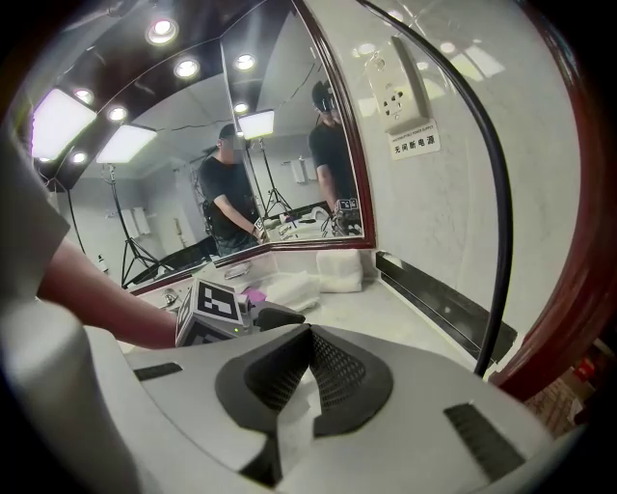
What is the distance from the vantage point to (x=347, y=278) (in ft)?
1.283

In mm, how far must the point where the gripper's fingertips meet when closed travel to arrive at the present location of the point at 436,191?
244

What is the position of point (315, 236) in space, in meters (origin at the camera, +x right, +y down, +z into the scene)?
(0.019, -0.043, 0.458)

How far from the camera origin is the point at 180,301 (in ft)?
1.469

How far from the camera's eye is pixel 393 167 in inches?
8.89

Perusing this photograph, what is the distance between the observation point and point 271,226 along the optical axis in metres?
0.527

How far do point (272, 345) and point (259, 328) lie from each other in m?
0.165

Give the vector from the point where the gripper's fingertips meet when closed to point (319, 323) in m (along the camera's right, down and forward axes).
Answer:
(0.029, 0.116, 0.208)

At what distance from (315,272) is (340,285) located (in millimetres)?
120

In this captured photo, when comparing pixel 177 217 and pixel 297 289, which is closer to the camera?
pixel 297 289

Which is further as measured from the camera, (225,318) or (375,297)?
(375,297)

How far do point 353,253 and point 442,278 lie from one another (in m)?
0.213

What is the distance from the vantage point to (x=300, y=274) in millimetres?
422

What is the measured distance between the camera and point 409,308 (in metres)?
0.277

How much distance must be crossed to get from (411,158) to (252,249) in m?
0.547

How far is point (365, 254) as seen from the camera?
15.36 inches

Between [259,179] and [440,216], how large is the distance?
1.703 feet

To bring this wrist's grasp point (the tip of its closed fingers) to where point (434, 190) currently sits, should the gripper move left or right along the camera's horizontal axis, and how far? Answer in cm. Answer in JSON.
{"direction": "right", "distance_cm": 19.1}

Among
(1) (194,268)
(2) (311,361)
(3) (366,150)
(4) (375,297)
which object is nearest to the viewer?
(2) (311,361)

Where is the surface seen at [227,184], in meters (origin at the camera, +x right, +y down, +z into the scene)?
(-0.297, -0.236, 0.453)

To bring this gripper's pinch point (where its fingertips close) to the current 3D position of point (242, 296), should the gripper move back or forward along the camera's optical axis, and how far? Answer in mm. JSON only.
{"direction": "forward", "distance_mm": 92}

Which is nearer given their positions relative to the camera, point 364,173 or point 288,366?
point 288,366

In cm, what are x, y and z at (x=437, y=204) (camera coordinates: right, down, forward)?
(19.0, -6.9, 17.0)

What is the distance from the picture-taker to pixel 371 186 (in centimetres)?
31.1

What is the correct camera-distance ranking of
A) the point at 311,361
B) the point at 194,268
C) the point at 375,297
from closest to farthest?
1. the point at 311,361
2. the point at 375,297
3. the point at 194,268

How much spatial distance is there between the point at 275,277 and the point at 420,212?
1.701ft

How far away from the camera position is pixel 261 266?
0.567 metres
